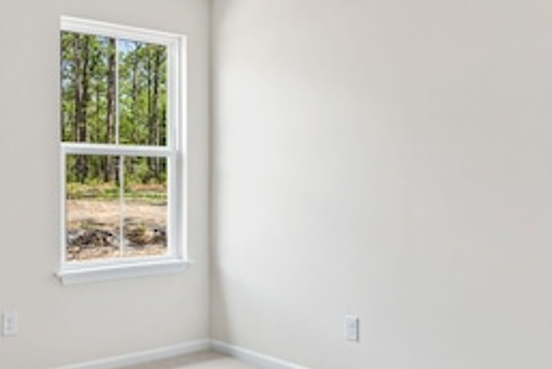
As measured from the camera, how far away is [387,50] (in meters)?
3.60

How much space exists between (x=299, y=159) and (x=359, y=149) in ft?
1.45

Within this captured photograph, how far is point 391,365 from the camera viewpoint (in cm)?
361

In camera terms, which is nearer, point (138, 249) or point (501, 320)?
point (501, 320)

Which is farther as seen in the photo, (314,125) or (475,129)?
(314,125)

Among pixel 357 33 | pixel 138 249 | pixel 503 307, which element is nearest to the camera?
pixel 503 307

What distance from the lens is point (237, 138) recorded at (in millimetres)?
4465

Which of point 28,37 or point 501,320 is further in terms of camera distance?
point 28,37

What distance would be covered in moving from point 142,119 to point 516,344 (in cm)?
246

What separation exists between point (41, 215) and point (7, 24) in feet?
3.36

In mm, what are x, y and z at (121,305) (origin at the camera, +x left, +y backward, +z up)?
(907, -4212, -706)

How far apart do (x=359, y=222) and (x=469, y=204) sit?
64 centimetres

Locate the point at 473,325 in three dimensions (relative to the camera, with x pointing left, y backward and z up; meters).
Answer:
(-0.86, -3.28, -0.62)

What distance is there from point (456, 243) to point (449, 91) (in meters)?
0.68

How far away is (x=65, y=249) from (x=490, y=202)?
89.7 inches

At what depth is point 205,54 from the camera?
4625 millimetres

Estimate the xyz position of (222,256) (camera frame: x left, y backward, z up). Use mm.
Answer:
(345, -4584, -451)

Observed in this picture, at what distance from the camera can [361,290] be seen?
3745 mm

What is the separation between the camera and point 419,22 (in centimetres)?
346

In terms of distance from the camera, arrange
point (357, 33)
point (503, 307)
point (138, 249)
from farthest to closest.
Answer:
point (138, 249) → point (357, 33) → point (503, 307)

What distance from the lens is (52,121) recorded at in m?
3.90

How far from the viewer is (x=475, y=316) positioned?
3.28 m

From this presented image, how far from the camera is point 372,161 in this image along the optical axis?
368cm
